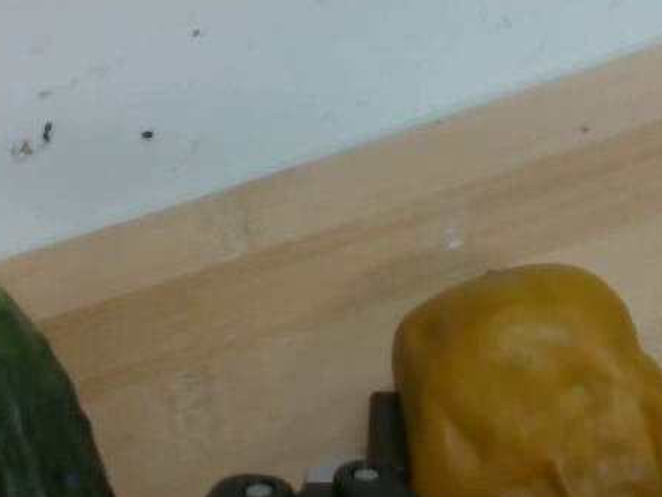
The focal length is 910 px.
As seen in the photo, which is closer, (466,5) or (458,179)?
(458,179)

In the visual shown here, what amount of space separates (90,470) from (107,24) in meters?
0.14

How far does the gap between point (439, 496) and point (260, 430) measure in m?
0.08

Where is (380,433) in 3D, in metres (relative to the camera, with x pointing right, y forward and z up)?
(0.009, 0.162, -0.033)

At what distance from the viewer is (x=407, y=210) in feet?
0.78

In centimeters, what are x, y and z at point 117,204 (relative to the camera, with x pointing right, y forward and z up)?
(-5.9, 25.8, 1.2)

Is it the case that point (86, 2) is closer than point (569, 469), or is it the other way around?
point (569, 469)

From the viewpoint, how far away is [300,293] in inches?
9.13

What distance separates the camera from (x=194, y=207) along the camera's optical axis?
245mm

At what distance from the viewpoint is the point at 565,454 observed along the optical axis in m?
0.14

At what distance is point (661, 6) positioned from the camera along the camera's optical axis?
255 millimetres

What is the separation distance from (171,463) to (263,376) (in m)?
0.03

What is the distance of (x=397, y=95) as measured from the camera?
0.26 metres

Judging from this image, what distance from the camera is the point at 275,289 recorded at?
0.23 m

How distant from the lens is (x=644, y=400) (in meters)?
0.15

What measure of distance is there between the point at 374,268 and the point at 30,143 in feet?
0.36

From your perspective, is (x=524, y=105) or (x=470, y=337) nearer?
(x=470, y=337)

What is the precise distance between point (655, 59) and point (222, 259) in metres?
0.13

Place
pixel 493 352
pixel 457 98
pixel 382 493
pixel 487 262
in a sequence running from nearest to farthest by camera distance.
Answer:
pixel 382 493 < pixel 493 352 < pixel 487 262 < pixel 457 98

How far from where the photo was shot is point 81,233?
256 mm

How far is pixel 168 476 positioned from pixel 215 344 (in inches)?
1.33

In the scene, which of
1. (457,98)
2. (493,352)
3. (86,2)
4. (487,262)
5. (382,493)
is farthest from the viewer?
(86,2)

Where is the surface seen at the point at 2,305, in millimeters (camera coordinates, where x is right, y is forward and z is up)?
(-75, 211, -13)
